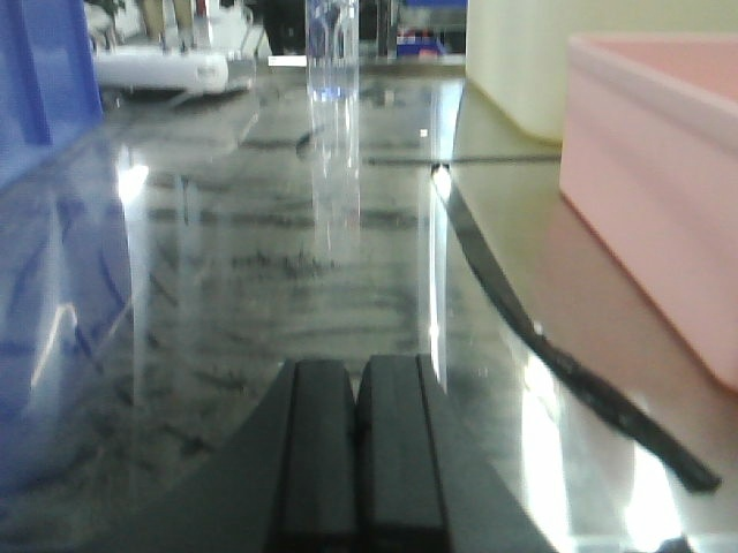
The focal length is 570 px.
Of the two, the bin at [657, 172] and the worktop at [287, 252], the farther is the worktop.
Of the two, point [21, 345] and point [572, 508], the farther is point [21, 345].
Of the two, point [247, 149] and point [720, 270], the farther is point [247, 149].
